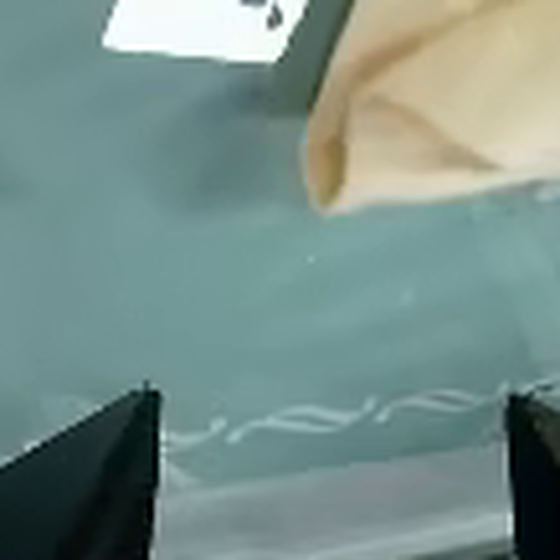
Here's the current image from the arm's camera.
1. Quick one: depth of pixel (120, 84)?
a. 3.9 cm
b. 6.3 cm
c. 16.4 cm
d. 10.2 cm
c. 16.4 cm
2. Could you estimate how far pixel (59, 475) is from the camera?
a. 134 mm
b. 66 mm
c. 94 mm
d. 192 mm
c. 94 mm
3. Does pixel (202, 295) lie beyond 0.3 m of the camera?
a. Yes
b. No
b. No
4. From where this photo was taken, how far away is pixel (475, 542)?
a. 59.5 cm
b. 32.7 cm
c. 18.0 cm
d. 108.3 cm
b. 32.7 cm
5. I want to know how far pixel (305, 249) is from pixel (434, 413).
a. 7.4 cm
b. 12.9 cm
a. 7.4 cm
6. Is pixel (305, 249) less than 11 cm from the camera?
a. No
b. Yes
a. No
